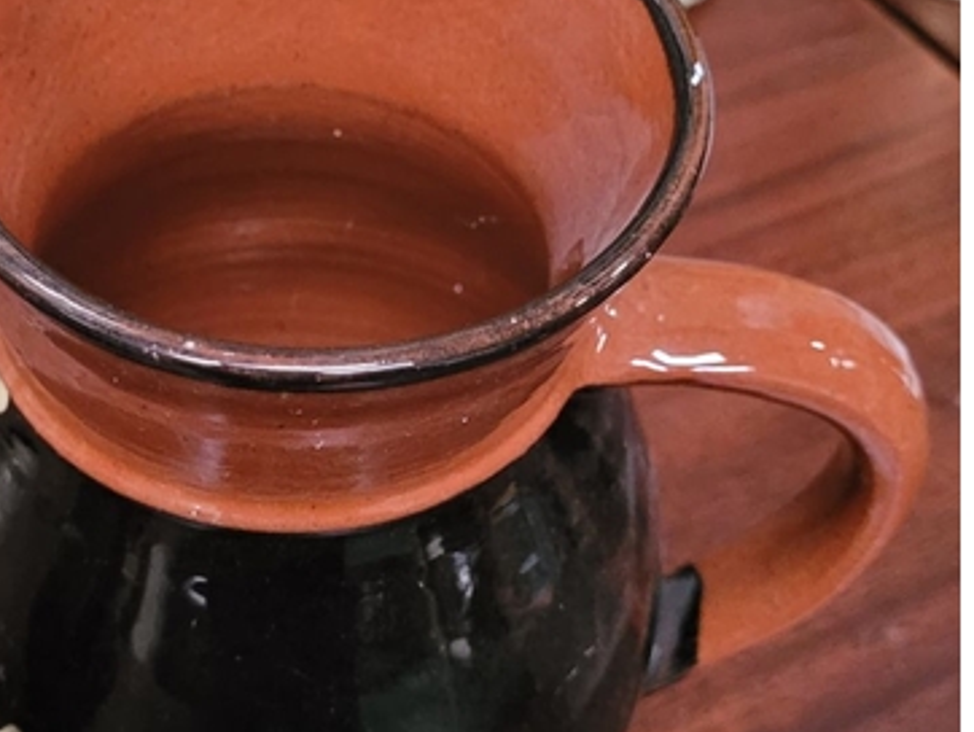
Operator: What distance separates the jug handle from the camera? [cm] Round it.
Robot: ~42 cm
